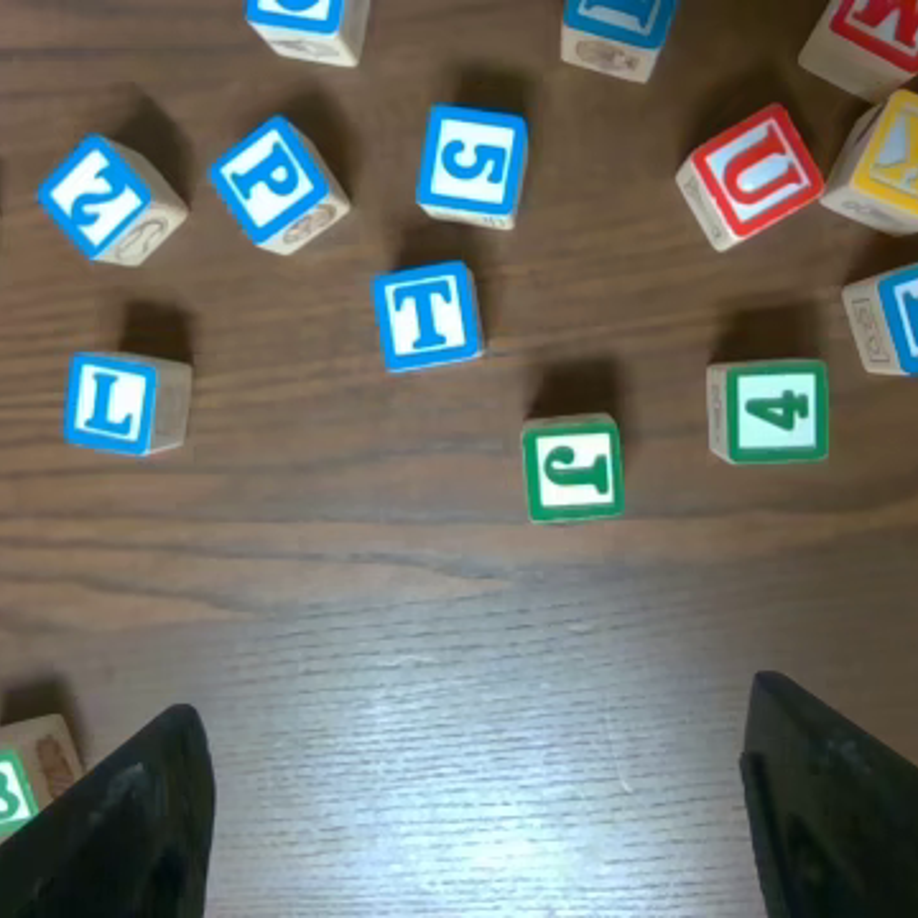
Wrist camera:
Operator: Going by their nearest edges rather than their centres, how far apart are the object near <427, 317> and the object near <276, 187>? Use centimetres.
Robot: 2.6 cm
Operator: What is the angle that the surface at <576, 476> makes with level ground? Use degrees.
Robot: 1 degree
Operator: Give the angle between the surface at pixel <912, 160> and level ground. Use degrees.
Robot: 1 degree
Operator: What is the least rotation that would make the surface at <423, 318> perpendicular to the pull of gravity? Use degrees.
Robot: 0 degrees
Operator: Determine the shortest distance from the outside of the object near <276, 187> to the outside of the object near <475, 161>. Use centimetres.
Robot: 2.5 cm
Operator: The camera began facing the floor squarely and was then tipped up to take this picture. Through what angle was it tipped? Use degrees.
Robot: 9 degrees
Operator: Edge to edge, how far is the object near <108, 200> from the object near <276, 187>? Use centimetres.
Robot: 1.8 cm
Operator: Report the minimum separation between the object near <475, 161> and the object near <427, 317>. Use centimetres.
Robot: 1.2 cm
